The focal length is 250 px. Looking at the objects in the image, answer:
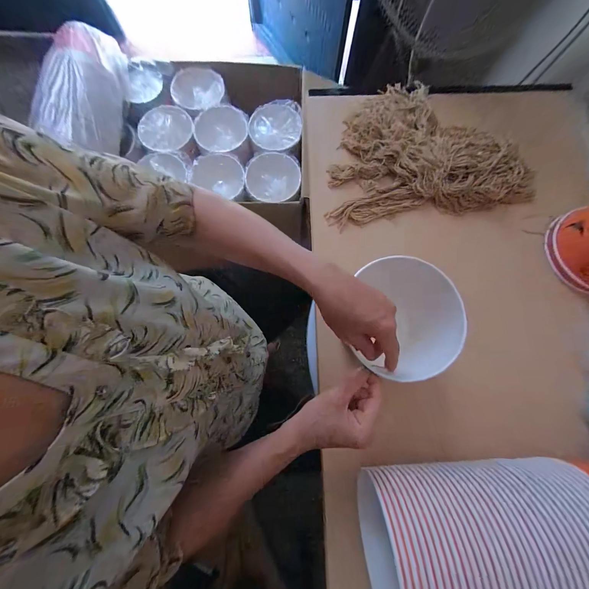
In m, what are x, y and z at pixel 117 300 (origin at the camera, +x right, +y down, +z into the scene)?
(-0.143, 0.004, 0.205)

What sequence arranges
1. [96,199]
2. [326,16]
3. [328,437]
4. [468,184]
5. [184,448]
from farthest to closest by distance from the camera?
[326,16] > [468,184] > [328,437] > [184,448] > [96,199]

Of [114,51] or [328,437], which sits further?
[114,51]

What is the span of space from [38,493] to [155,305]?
141mm

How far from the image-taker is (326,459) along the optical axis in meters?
0.65

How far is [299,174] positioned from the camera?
0.76 meters

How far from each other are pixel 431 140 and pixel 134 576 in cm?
76.7

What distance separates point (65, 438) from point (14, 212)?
0.498 feet

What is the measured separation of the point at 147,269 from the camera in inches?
10.13

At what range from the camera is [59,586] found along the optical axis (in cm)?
16.6

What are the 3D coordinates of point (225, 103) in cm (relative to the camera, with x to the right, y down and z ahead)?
(-21.9, -60.9, 80.5)

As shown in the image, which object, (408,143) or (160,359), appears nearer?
(160,359)

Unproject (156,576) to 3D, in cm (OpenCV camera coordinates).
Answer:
(-14.6, 29.9, 26.8)

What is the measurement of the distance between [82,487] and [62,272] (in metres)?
0.15

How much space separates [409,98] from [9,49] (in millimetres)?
1361

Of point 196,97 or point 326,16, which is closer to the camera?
point 196,97

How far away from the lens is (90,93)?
28.17 inches

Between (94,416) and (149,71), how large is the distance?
1.05 metres

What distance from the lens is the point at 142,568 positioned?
0.864 feet

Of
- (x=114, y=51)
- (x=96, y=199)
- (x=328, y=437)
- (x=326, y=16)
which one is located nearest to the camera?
(x=96, y=199)

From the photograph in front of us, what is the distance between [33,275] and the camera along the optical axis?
16.1 cm

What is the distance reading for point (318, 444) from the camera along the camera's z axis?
29.9cm

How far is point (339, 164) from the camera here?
513mm
